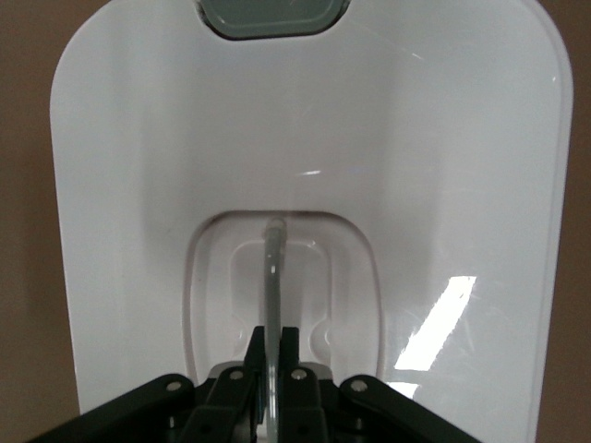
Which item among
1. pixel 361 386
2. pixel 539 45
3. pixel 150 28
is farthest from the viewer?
pixel 150 28

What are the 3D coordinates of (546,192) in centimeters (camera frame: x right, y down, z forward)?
(10.0, -1.3, 14.2)

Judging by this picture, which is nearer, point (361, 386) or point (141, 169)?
point (361, 386)

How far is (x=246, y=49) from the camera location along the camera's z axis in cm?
15.2

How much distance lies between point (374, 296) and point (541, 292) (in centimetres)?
7.0

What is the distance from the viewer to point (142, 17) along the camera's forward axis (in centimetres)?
15.8

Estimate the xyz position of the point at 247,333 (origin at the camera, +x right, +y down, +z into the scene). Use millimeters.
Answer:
(-26, 55, 181)

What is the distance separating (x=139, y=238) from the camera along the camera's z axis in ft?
0.597

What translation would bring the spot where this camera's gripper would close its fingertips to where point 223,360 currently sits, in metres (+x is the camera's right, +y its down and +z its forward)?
(-0.029, 0.008, 0.022)

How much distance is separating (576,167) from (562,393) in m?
0.105

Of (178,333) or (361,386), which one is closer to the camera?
(361,386)

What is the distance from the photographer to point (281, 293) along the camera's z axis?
17.4 centimetres

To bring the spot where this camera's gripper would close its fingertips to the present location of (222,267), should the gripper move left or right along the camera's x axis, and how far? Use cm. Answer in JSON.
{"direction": "left", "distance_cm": 2.8}

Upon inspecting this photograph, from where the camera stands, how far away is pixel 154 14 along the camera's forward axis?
6.17 inches

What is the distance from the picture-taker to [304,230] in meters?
0.169

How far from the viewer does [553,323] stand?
0.516 ft

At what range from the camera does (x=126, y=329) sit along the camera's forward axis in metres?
0.190

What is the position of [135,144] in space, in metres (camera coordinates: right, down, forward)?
(-0.079, -0.039, 0.172)

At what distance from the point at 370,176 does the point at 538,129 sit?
0.067 metres

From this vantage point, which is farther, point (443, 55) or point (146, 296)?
point (146, 296)

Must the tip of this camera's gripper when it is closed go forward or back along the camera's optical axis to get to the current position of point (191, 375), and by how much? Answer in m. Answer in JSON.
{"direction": "forward", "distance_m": 0.022}

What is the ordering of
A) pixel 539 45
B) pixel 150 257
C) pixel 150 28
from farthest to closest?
pixel 150 257 > pixel 150 28 > pixel 539 45

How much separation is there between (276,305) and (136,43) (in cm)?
13.5

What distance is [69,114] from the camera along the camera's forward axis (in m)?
0.174

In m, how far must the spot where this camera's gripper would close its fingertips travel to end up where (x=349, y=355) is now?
0.036

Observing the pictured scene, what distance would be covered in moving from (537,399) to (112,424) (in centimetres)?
17.6

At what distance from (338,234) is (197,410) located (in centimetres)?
9.7
